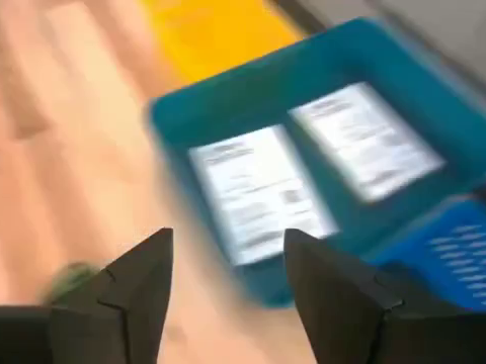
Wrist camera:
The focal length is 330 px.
The sideways direction that takes the gripper away from the small blue slotted plastic basket at (459,254) is left.
The small blue slotted plastic basket at (459,254) sits, compared with the blue bin at (239,102), to the right in the photo.
In this shot, the vertical image direction of the small blue slotted plastic basket at (459,254) with respect to the blue bin at (239,102) is down.
